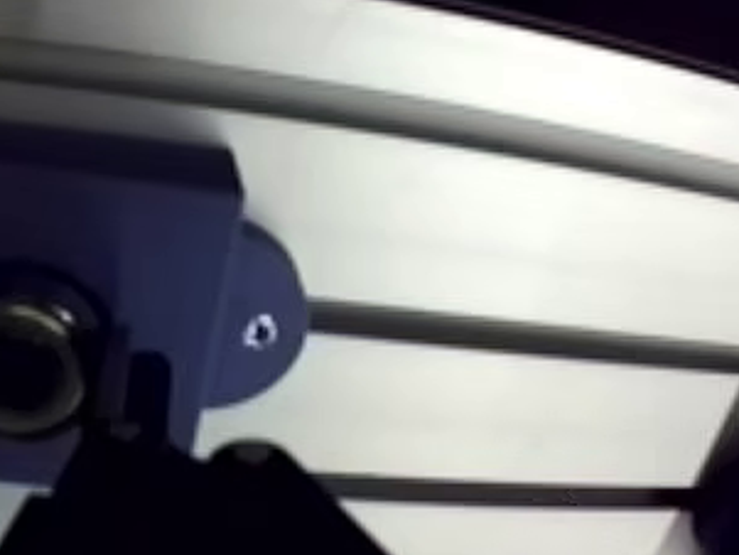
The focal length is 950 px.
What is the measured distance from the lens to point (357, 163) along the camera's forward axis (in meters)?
0.203

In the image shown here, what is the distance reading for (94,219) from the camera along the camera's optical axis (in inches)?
6.67

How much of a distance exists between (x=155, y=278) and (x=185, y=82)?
0.143 ft

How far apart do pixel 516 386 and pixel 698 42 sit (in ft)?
0.320

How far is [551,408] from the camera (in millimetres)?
248

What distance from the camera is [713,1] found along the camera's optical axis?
0.207m

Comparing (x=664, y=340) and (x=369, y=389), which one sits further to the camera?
(x=664, y=340)

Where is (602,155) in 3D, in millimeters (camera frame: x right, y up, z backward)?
(57, 29, -222)

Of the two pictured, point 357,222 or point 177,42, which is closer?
point 177,42

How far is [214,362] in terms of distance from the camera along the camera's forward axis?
18.8 centimetres

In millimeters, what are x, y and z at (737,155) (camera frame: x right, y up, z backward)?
(94, 30, -224)

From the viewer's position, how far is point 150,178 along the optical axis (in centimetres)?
17.1

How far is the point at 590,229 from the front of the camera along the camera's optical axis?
0.224 meters

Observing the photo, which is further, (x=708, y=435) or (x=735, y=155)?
(x=708, y=435)

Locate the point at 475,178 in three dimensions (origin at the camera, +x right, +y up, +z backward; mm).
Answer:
(24, 22, -211)

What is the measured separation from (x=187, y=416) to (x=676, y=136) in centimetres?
13.1

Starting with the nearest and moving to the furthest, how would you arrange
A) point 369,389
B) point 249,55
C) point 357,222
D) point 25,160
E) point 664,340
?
point 25,160 → point 249,55 → point 357,222 → point 369,389 → point 664,340

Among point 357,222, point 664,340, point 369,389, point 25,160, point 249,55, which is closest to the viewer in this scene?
point 25,160

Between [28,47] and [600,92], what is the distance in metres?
0.125

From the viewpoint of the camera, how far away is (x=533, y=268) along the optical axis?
22.6cm

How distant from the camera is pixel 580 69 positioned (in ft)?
0.670

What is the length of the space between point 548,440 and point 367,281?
0.248ft

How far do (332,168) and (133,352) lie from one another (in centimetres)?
5.8
